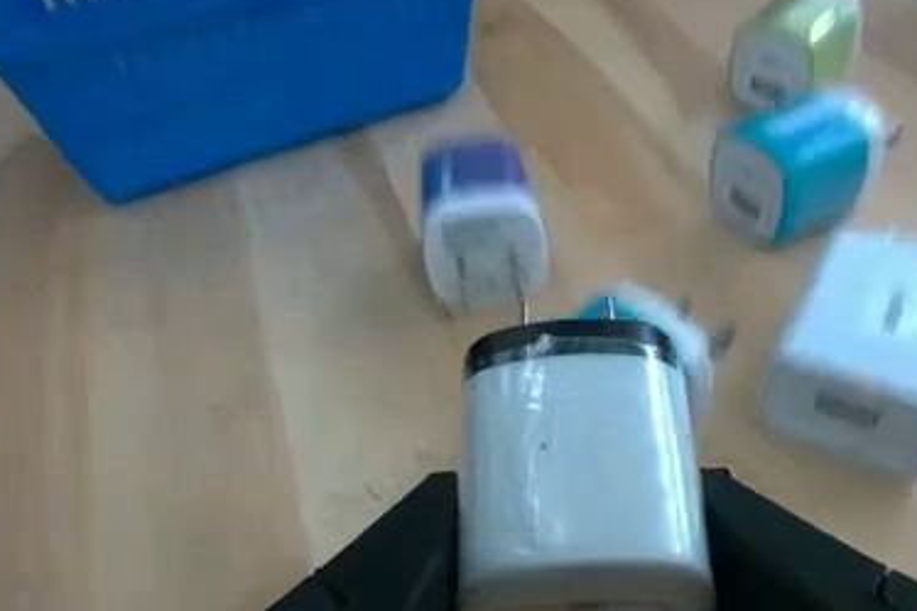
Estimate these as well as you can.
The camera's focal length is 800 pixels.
| deeper object, the white wall charger at (579, 489) vs the teal charger at (798, 163) | the teal charger |
| the purple-and-white charger at (474, 214)_width | 3 cm |
| the purple-and-white charger at (474, 214) estimated length | 4 cm |
| distance from camera to the purple-and-white charger at (474, 214) | 19 cm |
